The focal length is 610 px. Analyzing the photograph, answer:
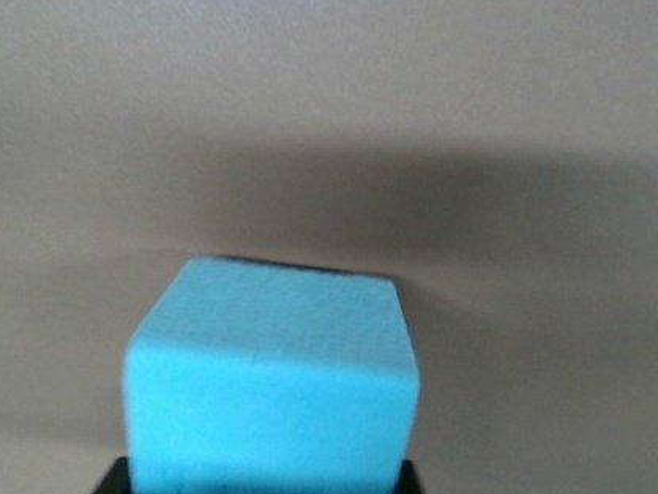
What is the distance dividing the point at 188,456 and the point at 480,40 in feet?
0.449

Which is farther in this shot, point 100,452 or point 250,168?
point 100,452

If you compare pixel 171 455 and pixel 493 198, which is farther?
pixel 493 198

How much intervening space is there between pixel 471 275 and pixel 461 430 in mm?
58

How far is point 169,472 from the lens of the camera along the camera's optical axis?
0.136m

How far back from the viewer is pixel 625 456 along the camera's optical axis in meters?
0.216

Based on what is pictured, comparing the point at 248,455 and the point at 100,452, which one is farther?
the point at 100,452

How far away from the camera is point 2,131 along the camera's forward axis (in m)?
0.188

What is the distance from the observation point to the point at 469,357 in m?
0.207

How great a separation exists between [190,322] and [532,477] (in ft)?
0.482

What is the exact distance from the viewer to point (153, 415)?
133 mm

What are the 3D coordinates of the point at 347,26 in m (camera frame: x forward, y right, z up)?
(0.177, 0.005, 0.063)

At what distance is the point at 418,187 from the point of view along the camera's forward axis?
190mm

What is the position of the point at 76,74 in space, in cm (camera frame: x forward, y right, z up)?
(18.3, -7.6, 5.2)

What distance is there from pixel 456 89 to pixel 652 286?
0.294 ft

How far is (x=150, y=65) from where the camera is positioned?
18.1 cm

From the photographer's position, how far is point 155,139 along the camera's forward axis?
0.616ft

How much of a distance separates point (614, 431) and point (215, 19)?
189 mm

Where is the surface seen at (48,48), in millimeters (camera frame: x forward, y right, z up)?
(180, -84, 59)

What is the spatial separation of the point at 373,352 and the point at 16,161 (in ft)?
0.429

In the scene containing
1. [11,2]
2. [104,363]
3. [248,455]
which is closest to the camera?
[248,455]

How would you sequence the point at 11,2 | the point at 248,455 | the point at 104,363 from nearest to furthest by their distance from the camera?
the point at 248,455 < the point at 11,2 < the point at 104,363

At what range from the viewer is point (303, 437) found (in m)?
0.134
